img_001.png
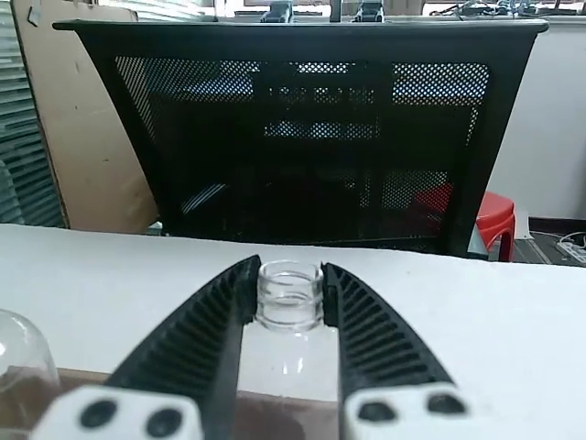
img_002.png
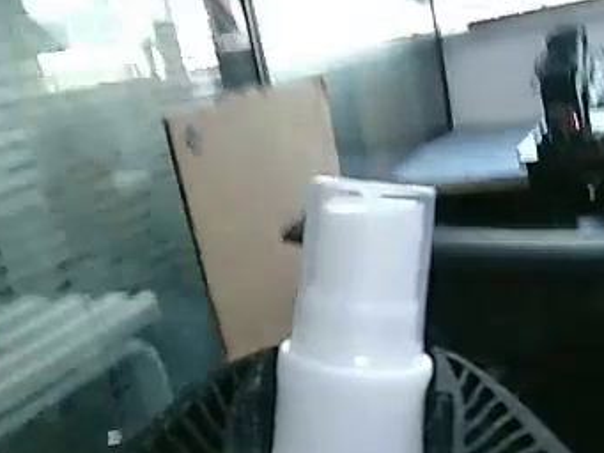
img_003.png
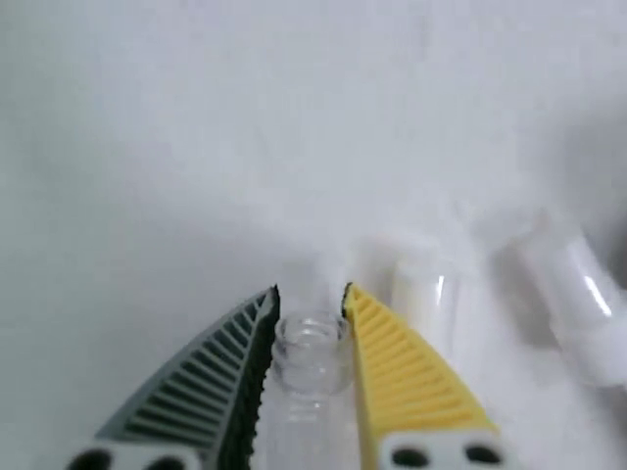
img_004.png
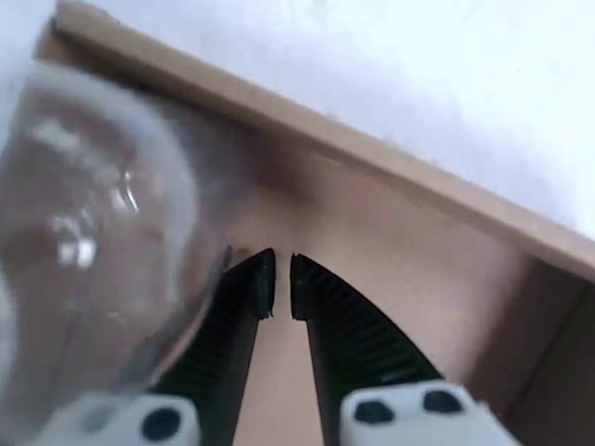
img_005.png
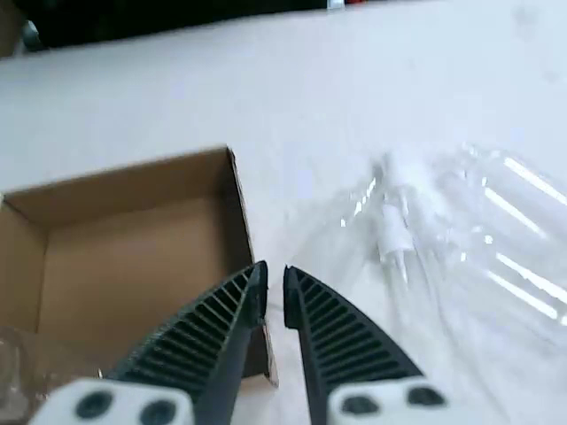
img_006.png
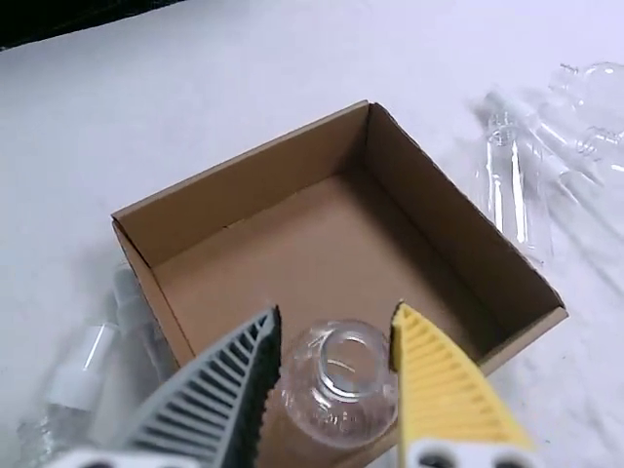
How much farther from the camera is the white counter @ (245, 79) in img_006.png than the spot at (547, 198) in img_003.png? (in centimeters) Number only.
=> 21.8
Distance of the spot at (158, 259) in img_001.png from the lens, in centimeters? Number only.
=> 39.6
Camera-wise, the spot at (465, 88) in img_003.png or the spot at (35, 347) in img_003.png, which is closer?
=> spot at (465, 88) in img_003.png
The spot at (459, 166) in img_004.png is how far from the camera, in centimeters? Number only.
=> 15.0
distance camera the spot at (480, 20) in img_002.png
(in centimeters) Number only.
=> 223.6
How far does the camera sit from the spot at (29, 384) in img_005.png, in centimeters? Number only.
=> 25.6
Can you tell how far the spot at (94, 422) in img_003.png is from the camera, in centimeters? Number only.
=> 17.0
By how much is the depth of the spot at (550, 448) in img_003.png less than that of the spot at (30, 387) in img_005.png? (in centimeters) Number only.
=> 10.3
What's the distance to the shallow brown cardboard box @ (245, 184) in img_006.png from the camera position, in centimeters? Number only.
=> 27.3
